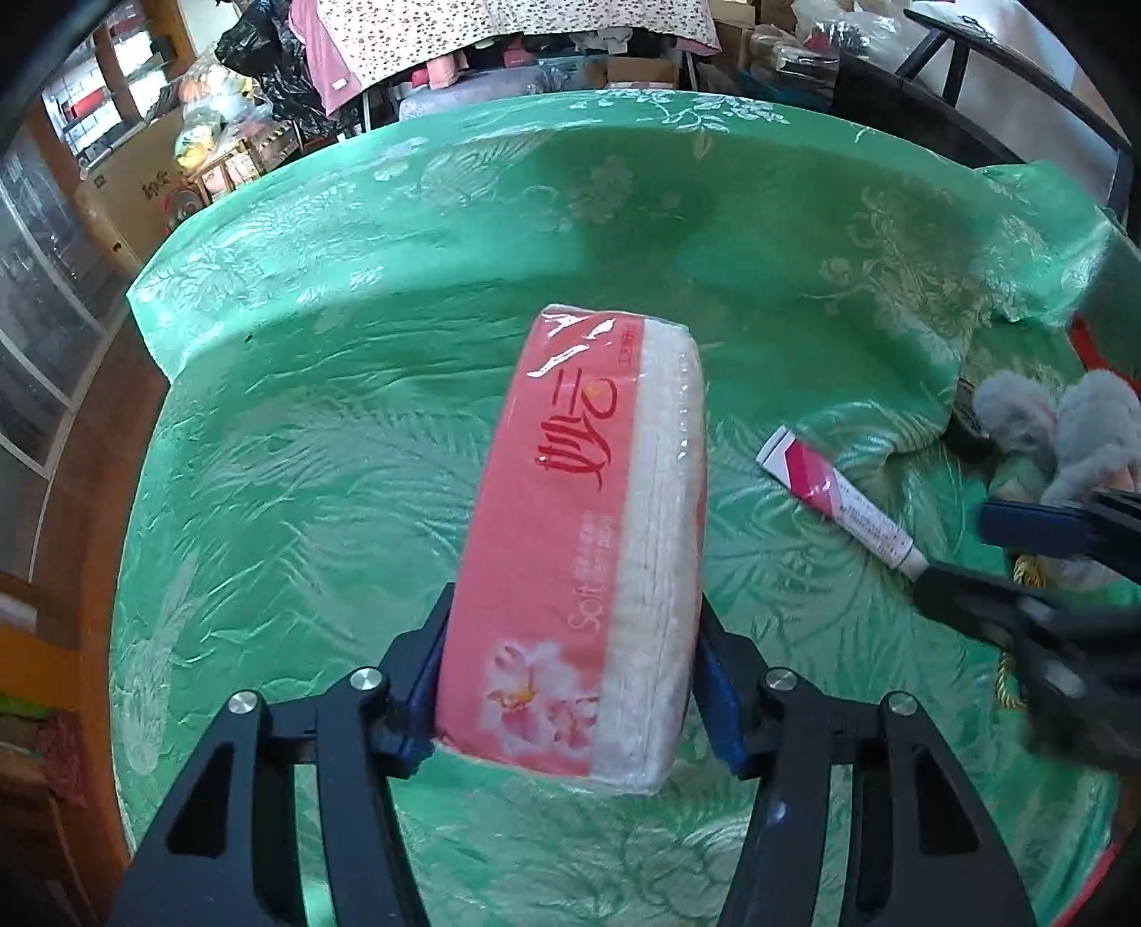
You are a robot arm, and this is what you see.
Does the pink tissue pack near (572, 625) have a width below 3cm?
no
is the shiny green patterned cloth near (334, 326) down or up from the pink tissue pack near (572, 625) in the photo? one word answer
up
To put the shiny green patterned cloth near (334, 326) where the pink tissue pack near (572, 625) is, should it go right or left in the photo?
right
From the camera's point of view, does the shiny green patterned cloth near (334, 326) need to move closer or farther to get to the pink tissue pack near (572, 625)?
closer
